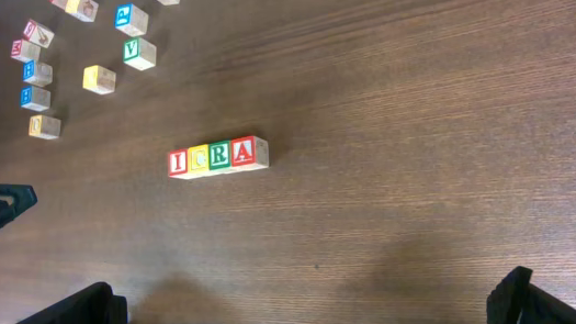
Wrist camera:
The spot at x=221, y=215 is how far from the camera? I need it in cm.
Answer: Around 41.3 centimetres.
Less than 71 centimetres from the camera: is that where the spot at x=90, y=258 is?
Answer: yes
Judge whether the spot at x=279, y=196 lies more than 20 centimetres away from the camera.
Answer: yes
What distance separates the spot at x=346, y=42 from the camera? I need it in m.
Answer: Somewhere near 0.379 metres.
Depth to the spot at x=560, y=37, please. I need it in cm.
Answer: It's about 29.4 centimetres away.
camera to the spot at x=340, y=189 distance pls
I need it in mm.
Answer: About 356 millimetres from the camera.
